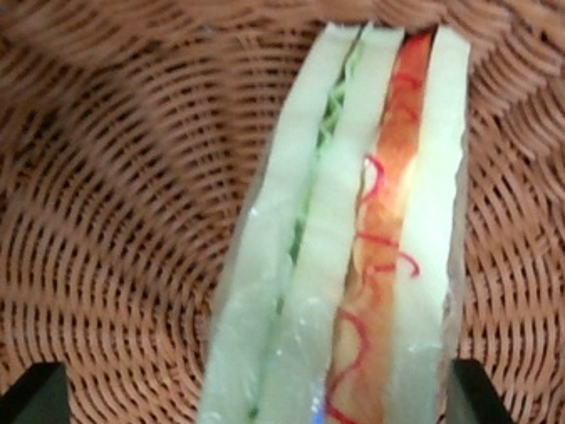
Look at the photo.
Which is further into the scene, pixel 124,257 or pixel 324,309?
(a) pixel 124,257
(b) pixel 324,309
-> a
What is the distance between pixel 401,391 and pixel 237,170, measured point to point?
(a) 2.1 inches
(b) 4.5 inches
(c) 0.4 inches
(d) 1.0 inches
-> b
Measure the straight-line distance from pixel 311,327 to pixel 124,257.
(a) 4.7 inches
(b) 1.7 inches
(c) 2.8 inches
-> a
What's the distance to pixel 237,170 from the camera position?
(a) 19.8 inches
(b) 9.1 inches
(c) 13.4 inches
-> b
What's the z-distance of pixel 311,327 from the camera?
(a) 2.0 inches
(b) 5.6 inches
(c) 3.3 inches
-> b
Which lies at a shorter distance from the camera: pixel 401,391 or pixel 25,290?
(a) pixel 401,391
(b) pixel 25,290
-> a
Give the depth of pixel 451,203 relative to the camera.
(a) 11.4 inches
(b) 6.4 inches
(c) 2.1 inches
(d) 3.7 inches
-> b
